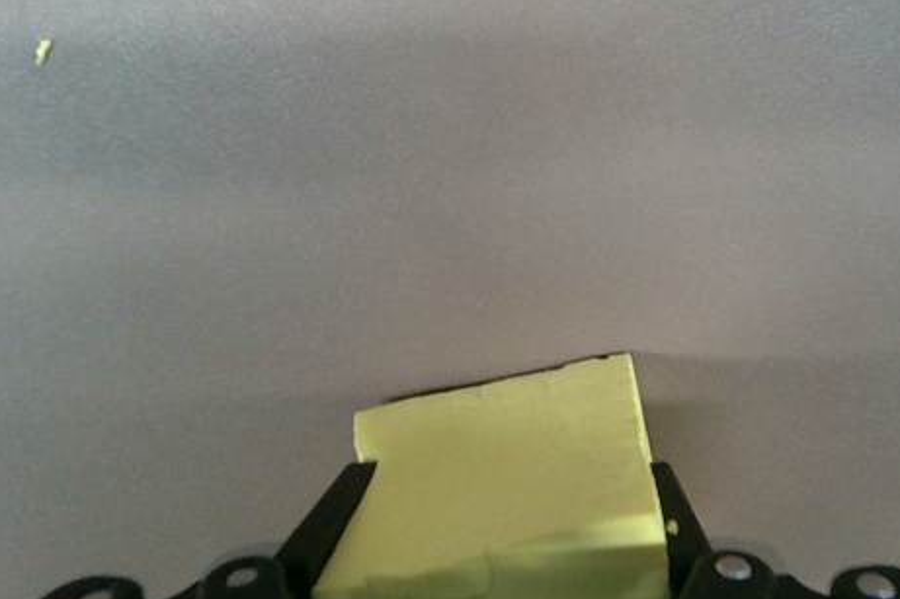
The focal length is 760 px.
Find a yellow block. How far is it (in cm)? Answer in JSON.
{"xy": [500, 555], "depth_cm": 11.8}
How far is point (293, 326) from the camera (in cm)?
17.4
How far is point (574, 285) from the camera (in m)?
0.169
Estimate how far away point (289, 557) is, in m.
0.120
